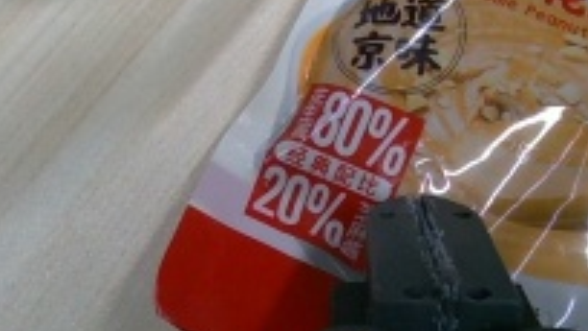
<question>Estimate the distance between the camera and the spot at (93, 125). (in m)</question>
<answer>0.121</answer>
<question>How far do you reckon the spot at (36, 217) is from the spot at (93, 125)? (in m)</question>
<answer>0.020</answer>
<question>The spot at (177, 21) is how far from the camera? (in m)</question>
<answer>0.130</answer>
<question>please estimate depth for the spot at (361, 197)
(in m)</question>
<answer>0.092</answer>
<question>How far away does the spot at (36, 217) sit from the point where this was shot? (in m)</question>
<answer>0.114</answer>
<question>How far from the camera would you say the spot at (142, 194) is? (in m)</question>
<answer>0.116</answer>
